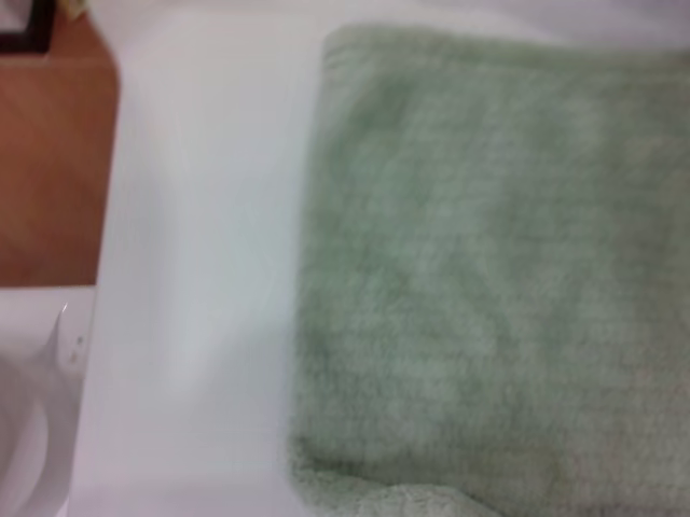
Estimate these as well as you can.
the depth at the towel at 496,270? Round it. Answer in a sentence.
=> From where the picture was taken, the towel at 496,270 is about 27 centimeters away.
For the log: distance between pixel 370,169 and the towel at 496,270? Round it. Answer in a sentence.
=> From pixel 370,169 to the towel at 496,270 it is 7 centimeters.
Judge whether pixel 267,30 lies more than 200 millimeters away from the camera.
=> yes
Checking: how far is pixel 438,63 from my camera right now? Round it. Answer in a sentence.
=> Pixel 438,63 is at a depth of 30 centimeters.
